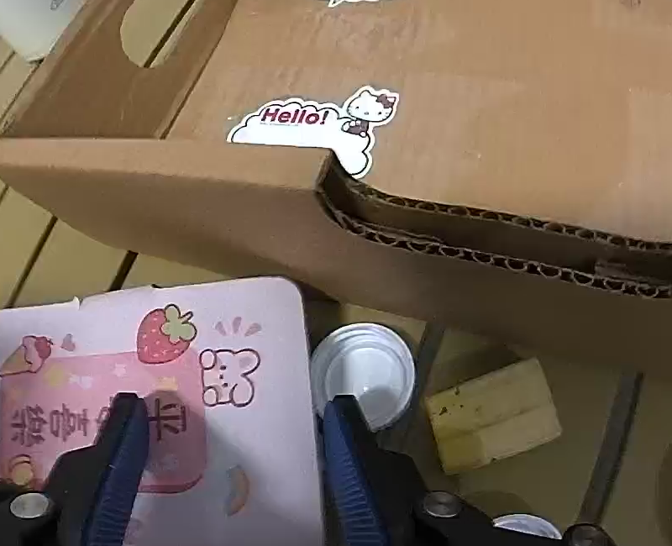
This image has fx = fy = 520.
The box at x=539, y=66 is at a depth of 16.5 centimetres.
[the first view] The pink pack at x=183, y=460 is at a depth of 11.5 centimetres.
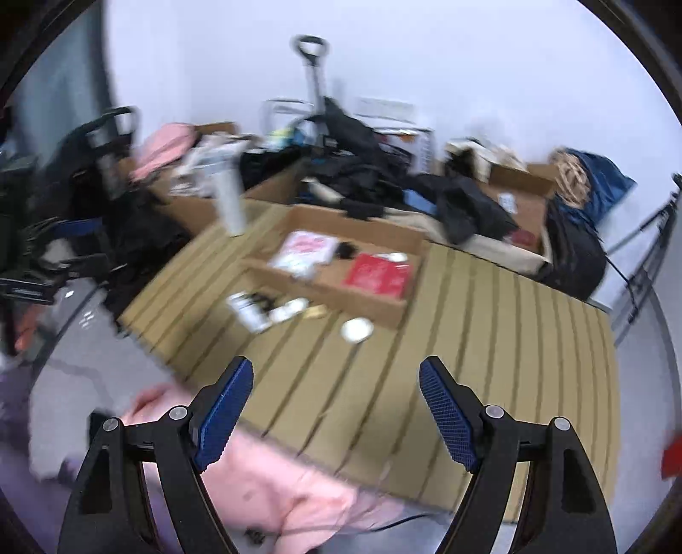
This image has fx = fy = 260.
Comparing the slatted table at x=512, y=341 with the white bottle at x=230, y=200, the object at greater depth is the white bottle.
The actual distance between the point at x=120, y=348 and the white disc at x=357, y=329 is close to 122.1 centimetres.
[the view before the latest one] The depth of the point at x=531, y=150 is 15.4 centimetres.
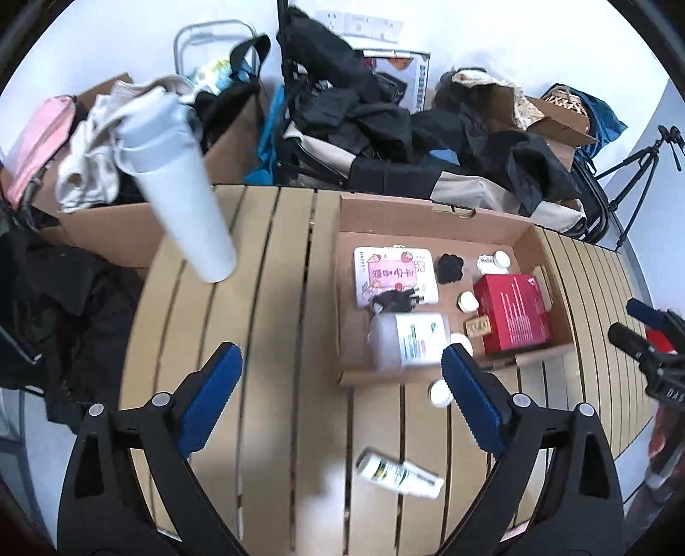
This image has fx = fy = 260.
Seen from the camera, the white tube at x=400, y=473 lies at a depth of 21.5 centimetres.
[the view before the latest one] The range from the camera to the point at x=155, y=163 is 104.4 centimetres.
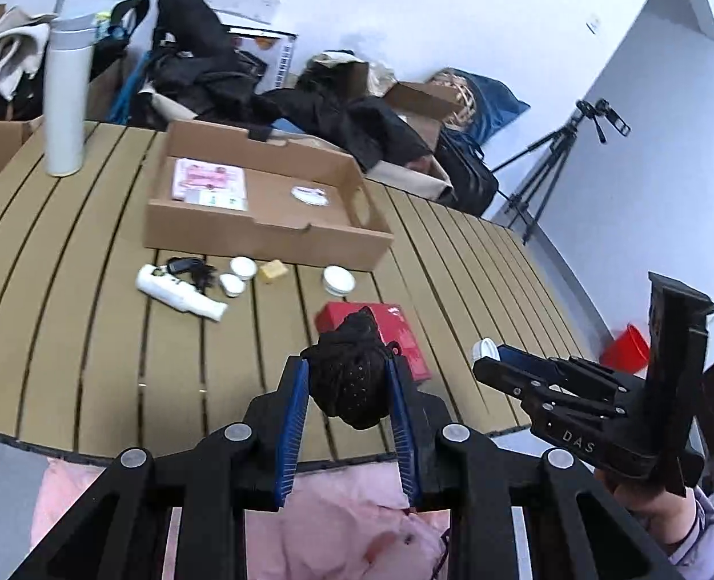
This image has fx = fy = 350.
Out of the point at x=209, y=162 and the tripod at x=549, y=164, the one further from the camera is the tripod at x=549, y=164.
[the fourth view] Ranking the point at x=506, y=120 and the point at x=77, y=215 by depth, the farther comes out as the point at x=506, y=120.
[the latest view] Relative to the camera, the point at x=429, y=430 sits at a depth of 8.4 centimetres.
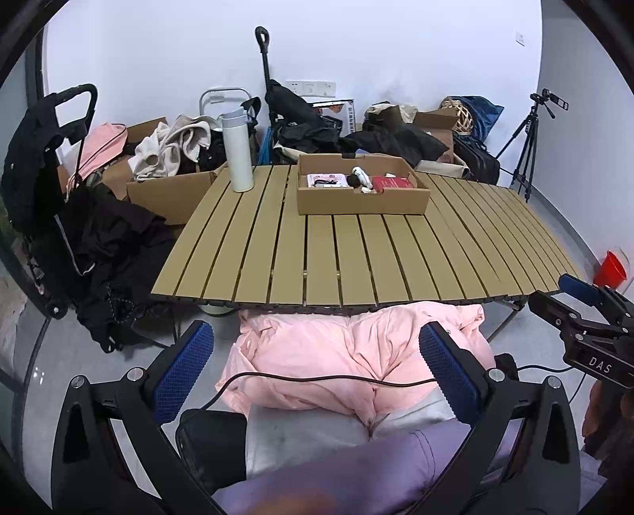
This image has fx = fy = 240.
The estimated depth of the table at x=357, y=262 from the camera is 44.4 centimetres.
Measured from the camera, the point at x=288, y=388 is 25.1 centimetres away.
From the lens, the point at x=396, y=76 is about 94.8 centimetres away.
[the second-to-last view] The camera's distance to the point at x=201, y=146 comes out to 46.9 centimetres.
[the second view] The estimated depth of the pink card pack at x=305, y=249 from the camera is 56.0 centimetres.
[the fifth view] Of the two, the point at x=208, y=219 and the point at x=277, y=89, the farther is the point at x=277, y=89.
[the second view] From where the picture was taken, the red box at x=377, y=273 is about 47.8 centimetres away.
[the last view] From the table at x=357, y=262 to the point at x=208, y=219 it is 35.7 centimetres.
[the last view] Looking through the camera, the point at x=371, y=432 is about 25.8 centimetres away.
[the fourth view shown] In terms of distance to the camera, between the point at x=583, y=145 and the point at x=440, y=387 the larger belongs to the point at x=583, y=145.
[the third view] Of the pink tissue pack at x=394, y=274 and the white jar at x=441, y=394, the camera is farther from the pink tissue pack.
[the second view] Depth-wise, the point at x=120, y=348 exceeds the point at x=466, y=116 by 19.5 centimetres.
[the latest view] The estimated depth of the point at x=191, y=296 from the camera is 37.9 centimetres.
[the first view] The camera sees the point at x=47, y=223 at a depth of 21.2 centimetres.
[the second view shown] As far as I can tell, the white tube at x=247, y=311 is 44.9 centimetres from the camera.
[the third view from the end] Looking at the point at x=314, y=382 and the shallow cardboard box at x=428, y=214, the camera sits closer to the point at x=314, y=382.
